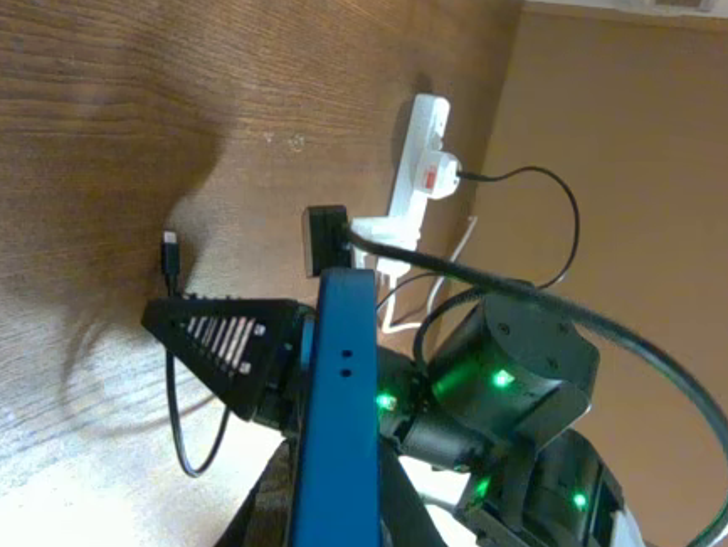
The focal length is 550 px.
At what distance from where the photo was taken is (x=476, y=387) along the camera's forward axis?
270 mm

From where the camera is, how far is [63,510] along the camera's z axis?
11.89 inches

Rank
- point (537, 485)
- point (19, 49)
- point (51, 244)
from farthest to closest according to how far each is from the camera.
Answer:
point (537, 485) → point (51, 244) → point (19, 49)

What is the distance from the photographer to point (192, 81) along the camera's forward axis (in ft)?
0.975

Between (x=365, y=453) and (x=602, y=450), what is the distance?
3.161ft

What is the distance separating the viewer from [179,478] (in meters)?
0.401

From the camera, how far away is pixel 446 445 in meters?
0.307

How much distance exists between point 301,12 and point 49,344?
26.1 centimetres

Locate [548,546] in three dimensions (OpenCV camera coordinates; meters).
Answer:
(0.097, 0.144, 0.288)

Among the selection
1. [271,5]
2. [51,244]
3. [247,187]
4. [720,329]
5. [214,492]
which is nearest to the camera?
[51,244]

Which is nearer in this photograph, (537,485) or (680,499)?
(537,485)

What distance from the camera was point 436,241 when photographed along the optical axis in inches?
33.00

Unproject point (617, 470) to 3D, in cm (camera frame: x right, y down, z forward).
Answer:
(41.9, 32.6, 90.9)

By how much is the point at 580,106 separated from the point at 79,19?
83.1 cm

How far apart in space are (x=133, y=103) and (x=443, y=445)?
0.243 metres

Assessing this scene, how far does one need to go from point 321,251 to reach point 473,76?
1.794ft

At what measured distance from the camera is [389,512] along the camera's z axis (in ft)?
0.226

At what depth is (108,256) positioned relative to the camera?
0.919 feet

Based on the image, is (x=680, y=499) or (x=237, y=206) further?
(x=680, y=499)

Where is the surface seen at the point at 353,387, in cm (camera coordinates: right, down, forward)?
(-0.2, 1.9, 9.2)

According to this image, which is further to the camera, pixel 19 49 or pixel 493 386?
pixel 493 386

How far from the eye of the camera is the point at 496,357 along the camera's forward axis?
10.08 inches

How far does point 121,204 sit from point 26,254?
0.055 metres
